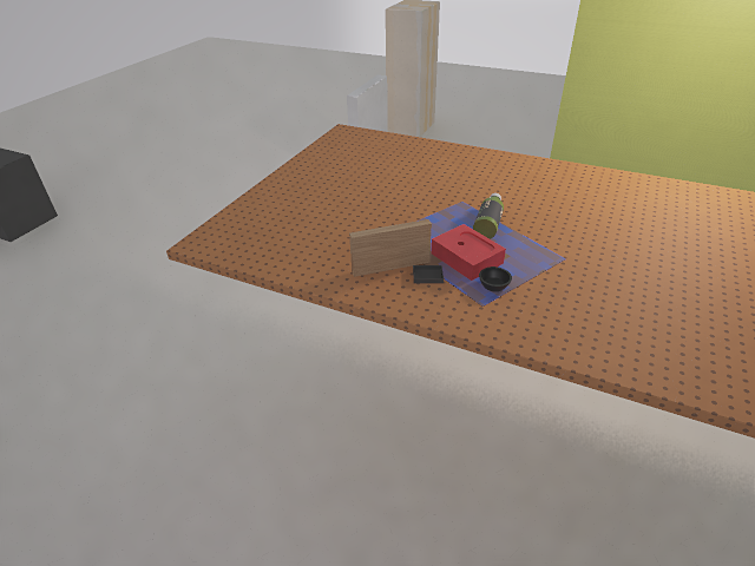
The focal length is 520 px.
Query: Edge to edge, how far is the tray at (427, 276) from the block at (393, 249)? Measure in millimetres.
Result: 15 millimeters.
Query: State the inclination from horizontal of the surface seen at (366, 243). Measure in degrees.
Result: 90 degrees.
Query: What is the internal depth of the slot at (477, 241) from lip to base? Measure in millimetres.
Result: 5 millimeters.
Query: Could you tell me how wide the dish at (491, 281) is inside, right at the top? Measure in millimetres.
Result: 60 millimeters.
